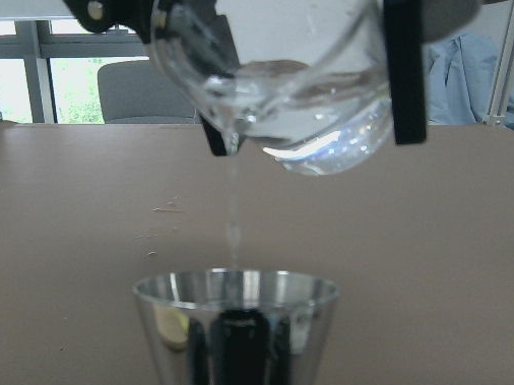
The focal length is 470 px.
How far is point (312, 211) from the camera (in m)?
0.655
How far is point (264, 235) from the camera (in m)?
0.592
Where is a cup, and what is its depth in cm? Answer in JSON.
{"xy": [236, 336], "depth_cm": 9.1}
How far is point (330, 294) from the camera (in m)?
0.112
